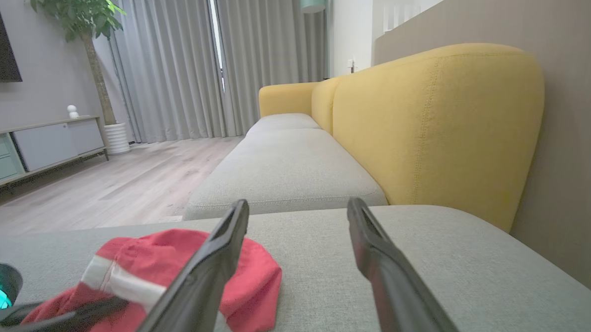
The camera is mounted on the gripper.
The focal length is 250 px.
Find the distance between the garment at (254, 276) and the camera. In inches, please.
Depth: 9.4 in.
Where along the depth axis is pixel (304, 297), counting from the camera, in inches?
Somewhere near 10.2 in.
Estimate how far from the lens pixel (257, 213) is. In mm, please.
Estimated at 637 mm.
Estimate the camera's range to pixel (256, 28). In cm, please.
It's about 343.4 cm away.
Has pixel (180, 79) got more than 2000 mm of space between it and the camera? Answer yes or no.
Yes.
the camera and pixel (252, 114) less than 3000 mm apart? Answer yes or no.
No.
